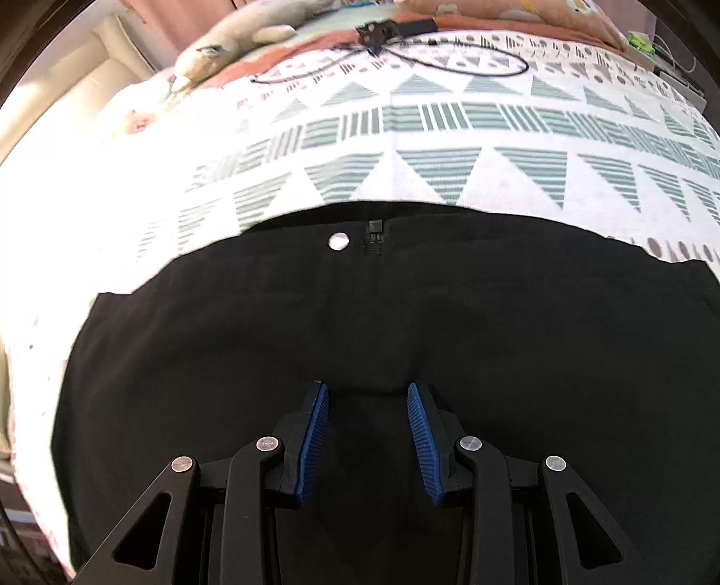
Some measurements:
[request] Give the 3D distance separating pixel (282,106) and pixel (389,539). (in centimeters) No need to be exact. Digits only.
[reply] 46
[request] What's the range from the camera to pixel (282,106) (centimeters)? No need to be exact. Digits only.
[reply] 34
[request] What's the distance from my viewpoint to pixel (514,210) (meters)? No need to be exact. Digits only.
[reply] 0.18
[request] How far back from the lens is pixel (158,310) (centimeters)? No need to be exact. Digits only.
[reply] 18
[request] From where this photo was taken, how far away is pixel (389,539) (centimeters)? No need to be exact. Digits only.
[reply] 9
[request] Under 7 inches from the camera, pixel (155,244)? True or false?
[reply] False.
